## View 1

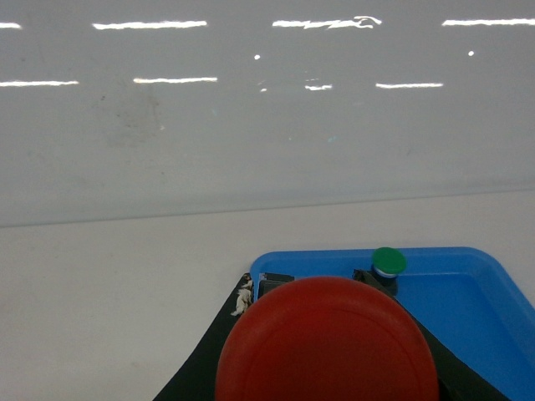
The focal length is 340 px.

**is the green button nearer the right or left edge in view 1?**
Right

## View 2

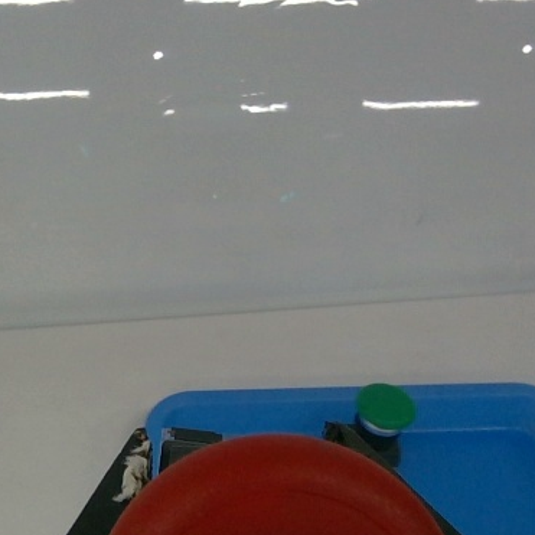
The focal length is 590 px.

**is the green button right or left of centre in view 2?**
Right

